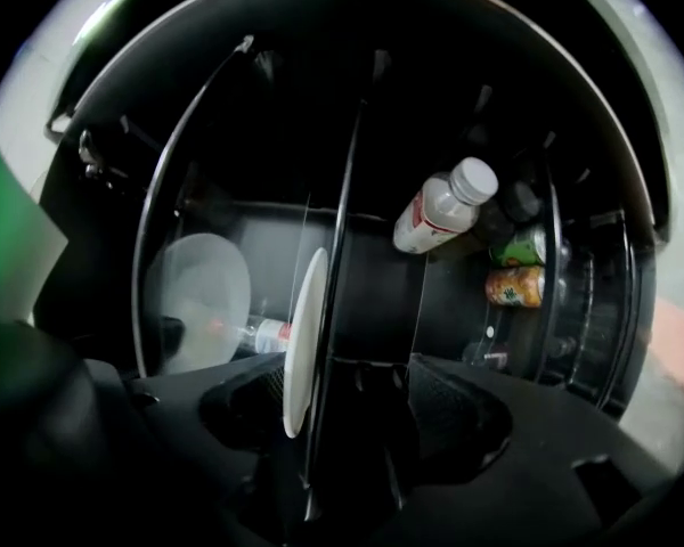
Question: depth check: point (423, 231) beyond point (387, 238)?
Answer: No.

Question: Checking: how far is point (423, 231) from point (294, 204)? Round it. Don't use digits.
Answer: Twenty-three centimetres.

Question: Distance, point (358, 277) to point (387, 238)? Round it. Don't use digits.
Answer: Nine centimetres.

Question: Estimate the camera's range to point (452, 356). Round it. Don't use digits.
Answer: Twenty-nine centimetres.

